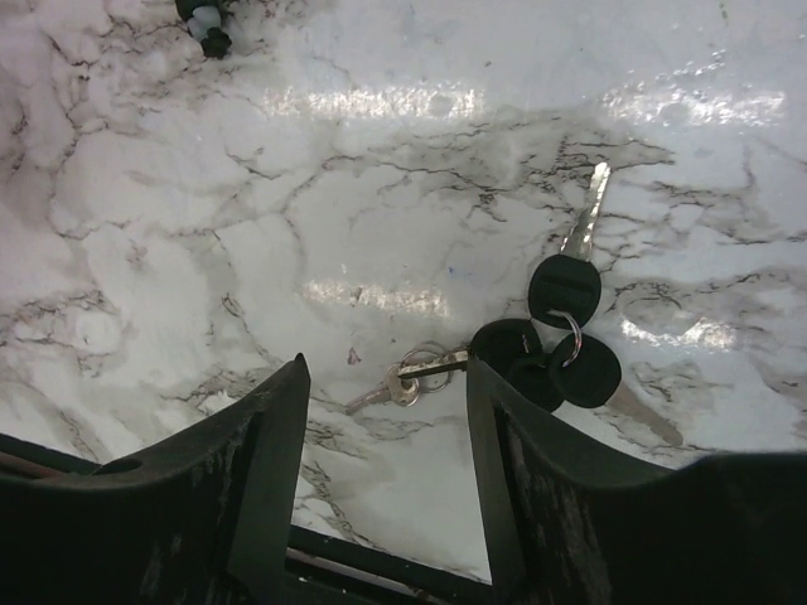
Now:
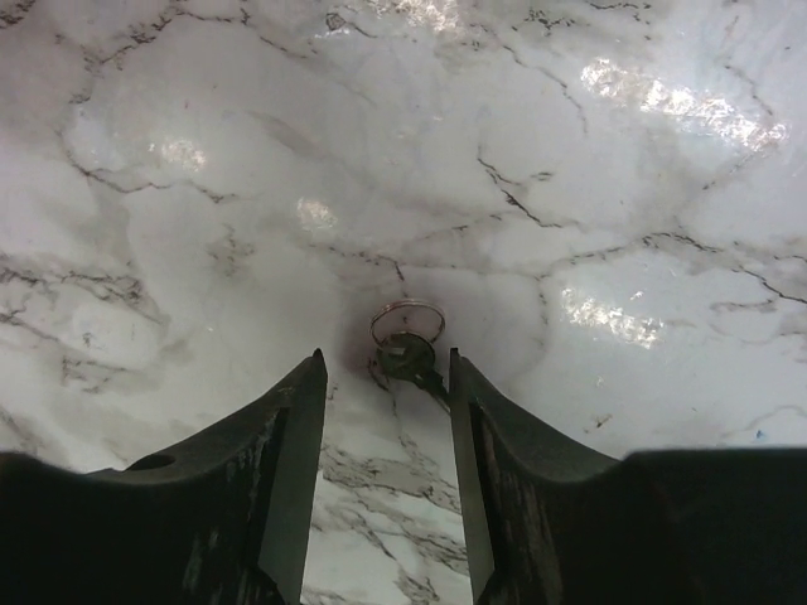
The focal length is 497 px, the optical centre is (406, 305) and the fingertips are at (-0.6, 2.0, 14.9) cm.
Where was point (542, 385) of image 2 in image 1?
[313, 279]
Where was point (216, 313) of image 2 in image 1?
[140, 297]
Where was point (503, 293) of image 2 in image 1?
[270, 227]
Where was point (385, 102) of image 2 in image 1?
[176, 142]
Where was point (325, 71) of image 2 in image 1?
[146, 136]
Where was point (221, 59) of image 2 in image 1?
[102, 150]
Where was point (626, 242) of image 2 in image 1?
[314, 172]
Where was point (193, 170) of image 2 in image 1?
[107, 214]
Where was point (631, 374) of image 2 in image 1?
[358, 255]
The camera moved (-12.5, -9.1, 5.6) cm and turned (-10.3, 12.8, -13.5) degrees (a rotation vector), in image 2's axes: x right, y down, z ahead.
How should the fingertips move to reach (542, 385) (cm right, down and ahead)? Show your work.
Same point in image 1: (313, 279)
Lens distortion: small
With the camera's turn undone = (313, 279) rotated by (10.3, -12.8, 13.5) degrees = (208, 145)
Parallax in x = 208 − 542 = -334 px
Pixels from centre = 208 − 406 = -198 px
Depth = (focal length × move right − pixels from centre × move ahead) / parallax = (497 × (-12.5) − (-198) × 5.6) / (-334) = (-6212.5 − (-1108.8)) / (-334) = -5103.7 / (-334) = 15.3 cm
Right of the camera = (x − centre x) × depth / focal length = (542 − 406) × 15.3 / 497 = 4.2 cm
Down from the camera = (y − centre y) × depth / focal length = (385 − 305) × 15.3 / 497 = 2.5 cm
Offset = (right, down, depth) − fingertips = (4.2, 2.5, 15.3) − (-0.6, 2.0, 14.9) = (4.8, 0.5, 0.4) cm
Would the fingertips close on that exact spot? maybe
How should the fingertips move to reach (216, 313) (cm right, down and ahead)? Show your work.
Same point in image 1: (140, 297)
Lens distortion: small
With the camera's turn undone = (140, 297) rotated by (10.3, -12.8, 13.5) degrees = (-14, 107)
Parallax in x = -14 − 216 = -230 px
Pixels from centre = -14 − 406 = -420 px
Depth = (focal length × move right − pixels from centre × move ahead) / parallax = (497 × (-12.5) − (-420) × 5.6) / (-230) = (-6212.5 − (-2352)) / (-230) = -3860.5 / (-230) = 16.8 cm
Right of the camera = (x − centre x) × depth / focal length = (216 − 406) × 16.8 / 497 = -6.4 cm
Down from the camera = (y − centre y) × depth / focal length = (313 − 305) × 16.8 / 497 = 0.3 cm
Offset = (right, down, depth) − fingertips = (-6.4, 0.3, 16.8) − (-0.6, 2.0, 14.9) = (-5.8, -1.7, 1.9) cm
Would the fingertips close on that exact spot? no
